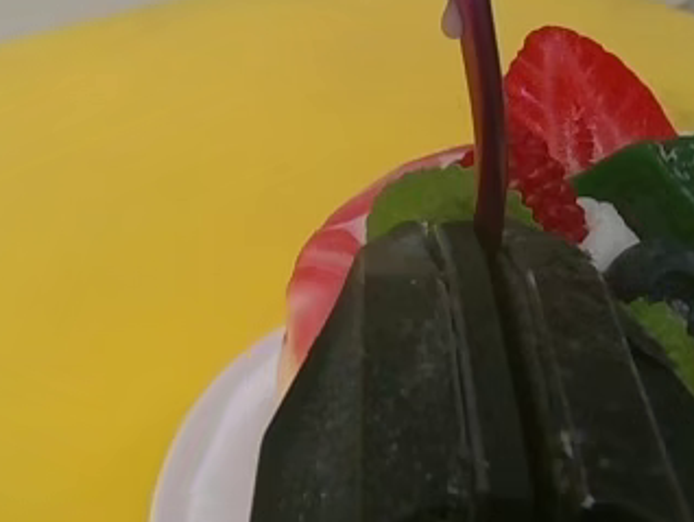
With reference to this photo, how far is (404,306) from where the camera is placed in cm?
6.9

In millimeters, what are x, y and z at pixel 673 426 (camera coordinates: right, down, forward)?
(24, 12, 63)

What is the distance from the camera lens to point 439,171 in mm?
107

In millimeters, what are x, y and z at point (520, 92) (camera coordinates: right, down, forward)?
(27, -26, 129)

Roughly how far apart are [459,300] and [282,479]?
20 millimetres

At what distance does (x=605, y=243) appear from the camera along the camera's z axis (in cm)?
10.7

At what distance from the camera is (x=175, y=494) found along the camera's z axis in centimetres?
16.1

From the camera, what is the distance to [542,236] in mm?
86

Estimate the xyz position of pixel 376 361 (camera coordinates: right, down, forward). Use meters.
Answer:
(0.002, 0.007, 0.064)

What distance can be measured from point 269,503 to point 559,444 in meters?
0.020

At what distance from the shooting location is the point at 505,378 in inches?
2.53

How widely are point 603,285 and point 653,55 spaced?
1.044 ft

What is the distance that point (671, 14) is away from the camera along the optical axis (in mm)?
400

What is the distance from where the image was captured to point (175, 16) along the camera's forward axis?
0.371 metres

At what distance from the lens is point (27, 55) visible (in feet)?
1.078
